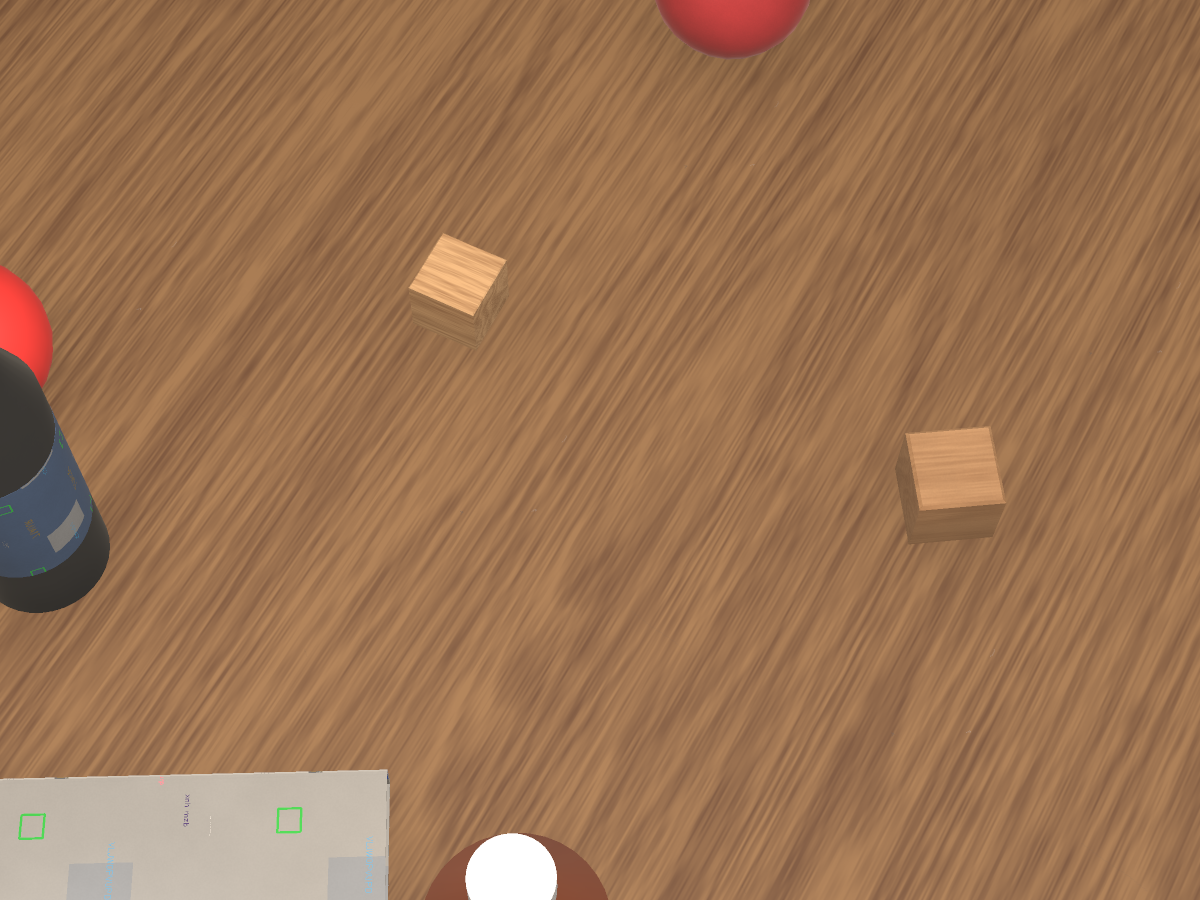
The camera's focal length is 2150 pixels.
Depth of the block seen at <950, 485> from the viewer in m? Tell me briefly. The depth is 0.957 meters.
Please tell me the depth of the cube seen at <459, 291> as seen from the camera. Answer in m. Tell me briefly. Roughly 1.006 meters from the viewpoint.
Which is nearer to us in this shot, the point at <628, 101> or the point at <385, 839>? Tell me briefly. That would be the point at <385, 839>.
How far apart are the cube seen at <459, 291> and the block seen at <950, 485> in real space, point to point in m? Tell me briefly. They're about 0.244 meters apart.
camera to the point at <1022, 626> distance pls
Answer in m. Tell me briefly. 0.968 meters.
